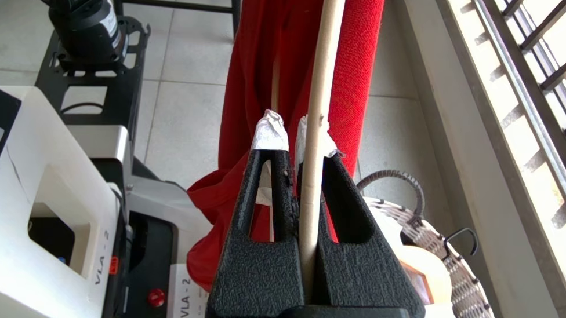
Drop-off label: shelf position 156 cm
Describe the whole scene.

A black gripper with white-wrapped tips reaches toward a long wooden rod in front of hanging red fabric. White and black equipment labelled "VLA - 2" stands on the left, and a woven basket with dark handles sits on the right. The floor is pale tile, and bright light comes through a barred opening at the upper right.

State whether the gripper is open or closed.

Nearly closed, around a rod

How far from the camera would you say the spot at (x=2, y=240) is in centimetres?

approximately 23.0 cm

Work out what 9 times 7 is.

Nine times seven is 63.

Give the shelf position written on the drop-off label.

156 cm

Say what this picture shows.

A black robot gripper with white-wrapped fingertips is at a light wooden rod, with red fabric behind it and a tiled floor below.

